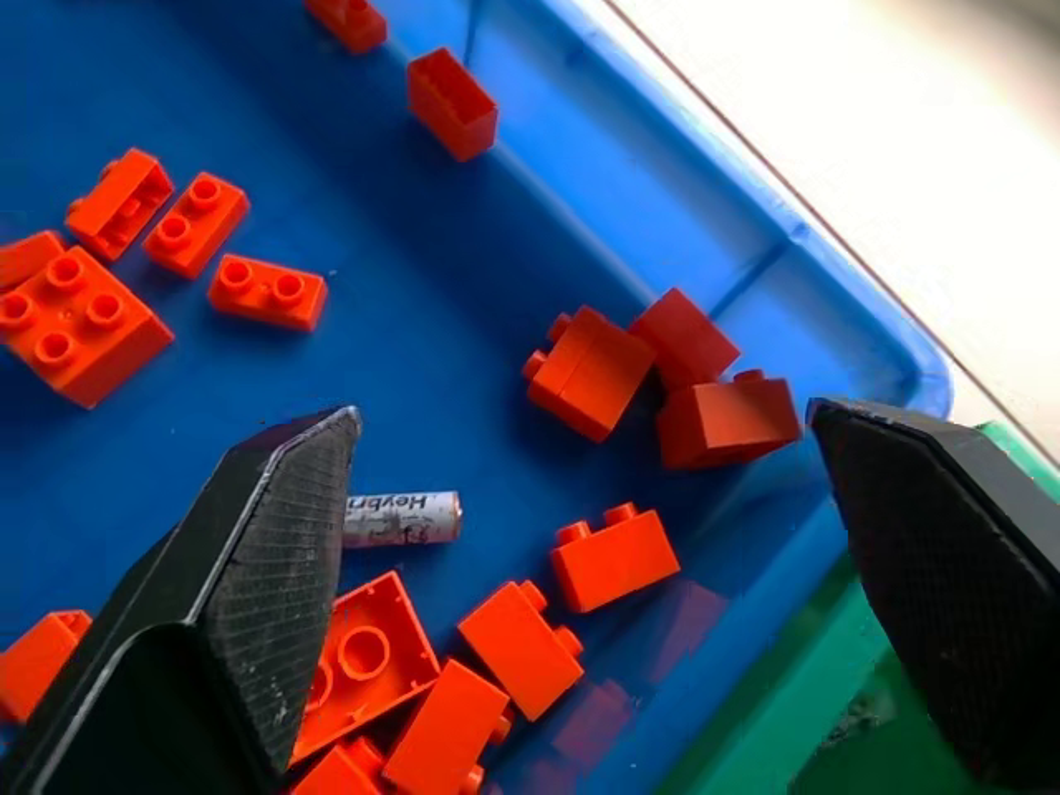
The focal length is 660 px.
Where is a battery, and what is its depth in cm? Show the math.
Location: (381, 520)
Edge pixels: (400, 493), (403, 543)
Size in pixels = √((403 − 400)² + (543 − 493)²) = 50 px
Actual size ≈ 1.3 cm
Distance from the camera = focal length × actual size ÷ size in pixels = 660 × 1.3 ÷ 50 = 17.2 cm
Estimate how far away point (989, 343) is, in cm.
23.8
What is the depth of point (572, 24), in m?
0.183
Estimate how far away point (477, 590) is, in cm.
18.5
